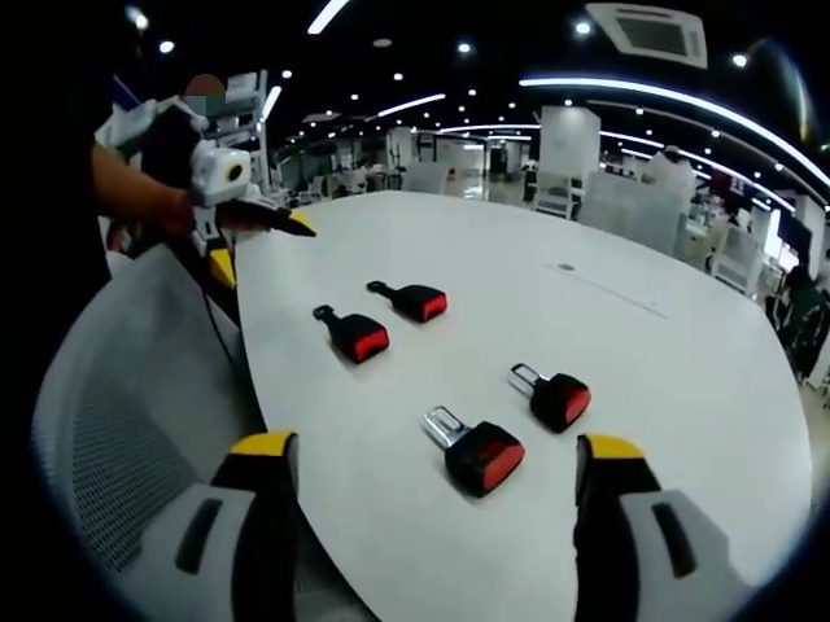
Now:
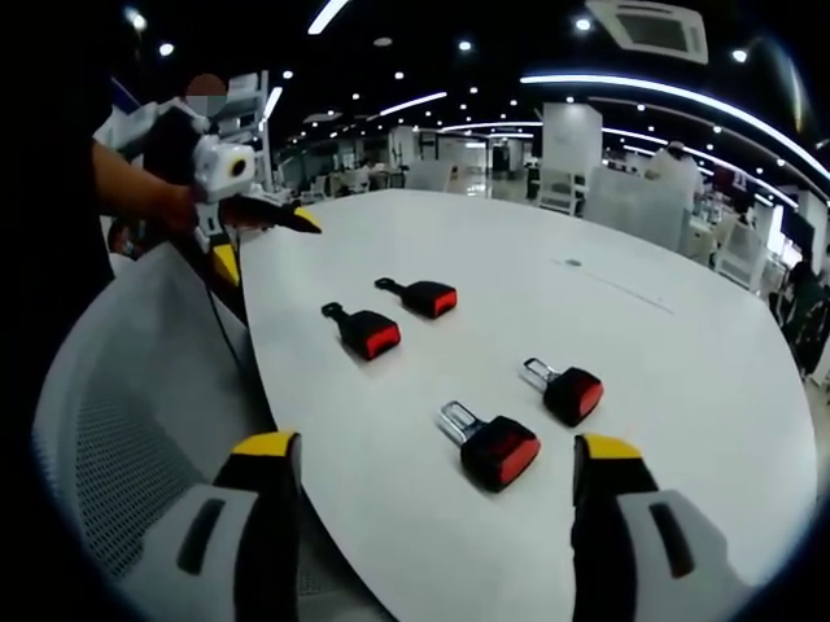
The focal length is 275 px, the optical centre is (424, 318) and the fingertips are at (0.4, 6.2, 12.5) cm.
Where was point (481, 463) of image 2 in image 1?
[465, 468]
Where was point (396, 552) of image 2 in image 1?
[381, 555]
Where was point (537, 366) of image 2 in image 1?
[525, 371]
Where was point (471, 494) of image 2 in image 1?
[455, 499]
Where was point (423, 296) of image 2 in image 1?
[413, 299]
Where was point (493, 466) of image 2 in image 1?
[476, 472]
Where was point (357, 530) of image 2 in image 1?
[345, 533]
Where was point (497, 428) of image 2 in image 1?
[481, 433]
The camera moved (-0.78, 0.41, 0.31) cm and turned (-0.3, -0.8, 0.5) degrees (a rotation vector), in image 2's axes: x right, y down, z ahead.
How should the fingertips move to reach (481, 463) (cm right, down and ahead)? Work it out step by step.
Match in image 1: (465, 468)
Lens distortion: too large to triangulate
Depth by eye ≈ 17.3 cm
Right of the camera ≈ 4.1 cm
Down from the camera ≈ 10.3 cm
From the fingertips = (right, down, depth) - fingertips = (4.1, 10.3, 17.3) - (0.4, 6.2, 12.5) = (3.7, 4.1, 4.8) cm
Would closing now pinch that exact spot? no
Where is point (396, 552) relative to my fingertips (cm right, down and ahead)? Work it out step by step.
Match in image 1: (381, 555)
Lens distortion: too large to triangulate
Depth by eye ≈ 13.1 cm
Right of the camera ≈ -1.9 cm
Down from the camera ≈ 15.5 cm
From the fingertips = (right, down, depth) - fingertips = (-1.9, 15.5, 13.1) - (0.4, 6.2, 12.5) = (-2.3, 9.3, 0.6) cm
Would closing now pinch that exact spot? no
